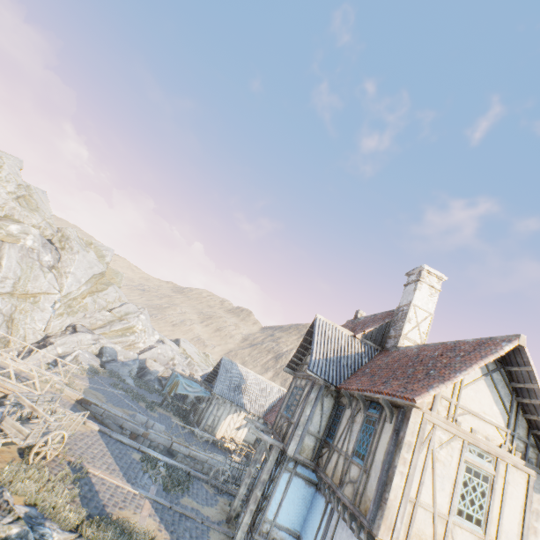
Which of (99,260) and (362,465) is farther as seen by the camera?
(99,260)

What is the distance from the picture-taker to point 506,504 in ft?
22.8

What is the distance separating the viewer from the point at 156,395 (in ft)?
96.1

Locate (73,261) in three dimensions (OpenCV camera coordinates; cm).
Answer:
(-2388, -97, 3482)

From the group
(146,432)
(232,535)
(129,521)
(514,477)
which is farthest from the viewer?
(146,432)

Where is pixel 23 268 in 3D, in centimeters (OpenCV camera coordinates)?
(-2575, -10, 2998)

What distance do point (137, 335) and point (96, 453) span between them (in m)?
25.2

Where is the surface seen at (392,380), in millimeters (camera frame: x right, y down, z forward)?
(3918, 3537, 8862)

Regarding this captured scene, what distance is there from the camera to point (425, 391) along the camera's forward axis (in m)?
6.81

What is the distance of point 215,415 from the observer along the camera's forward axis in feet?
78.7

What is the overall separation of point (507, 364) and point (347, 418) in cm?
530

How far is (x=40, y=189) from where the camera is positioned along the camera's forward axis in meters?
37.1

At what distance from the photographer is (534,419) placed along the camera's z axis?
7615 millimetres

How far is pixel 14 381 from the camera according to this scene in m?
14.4

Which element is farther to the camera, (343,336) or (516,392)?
(343,336)

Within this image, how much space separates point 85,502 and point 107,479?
1.97 m

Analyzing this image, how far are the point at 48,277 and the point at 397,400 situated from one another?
3711cm

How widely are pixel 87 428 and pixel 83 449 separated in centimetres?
245

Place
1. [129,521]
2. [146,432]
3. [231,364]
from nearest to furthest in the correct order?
[129,521] → [146,432] → [231,364]

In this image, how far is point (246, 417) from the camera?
45.1 feet

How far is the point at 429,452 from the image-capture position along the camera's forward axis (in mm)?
7023

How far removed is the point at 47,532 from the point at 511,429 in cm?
1252

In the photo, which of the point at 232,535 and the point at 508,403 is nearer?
the point at 508,403
